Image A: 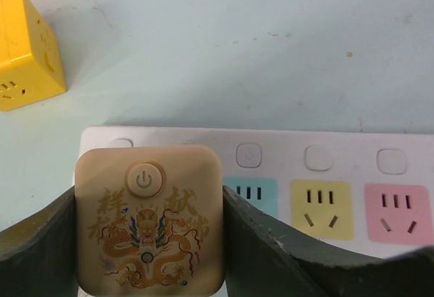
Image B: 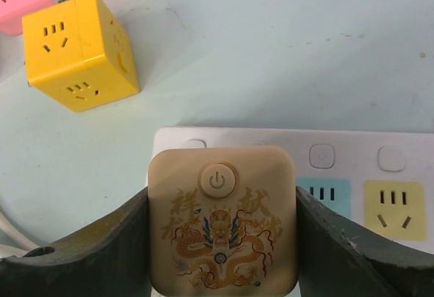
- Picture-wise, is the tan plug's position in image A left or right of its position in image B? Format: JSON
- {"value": "left"}
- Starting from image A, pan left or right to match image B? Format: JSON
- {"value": "left"}
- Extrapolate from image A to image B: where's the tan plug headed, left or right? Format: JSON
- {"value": "right"}
